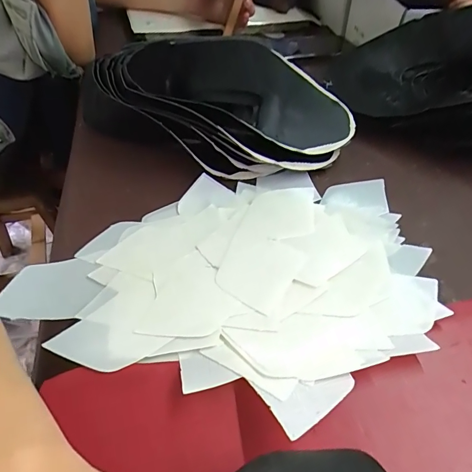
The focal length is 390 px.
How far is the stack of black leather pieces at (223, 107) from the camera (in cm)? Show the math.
Edges: (91, 71), (355, 131)
True span: about 28.0 cm
Span in pixels = sqrt((355 - 91)^2 + (131 - 71)^2) = 271 px
Depth = focal length * true span / span in pixels = 390 * 28.0 / 271 = 40.3 cm
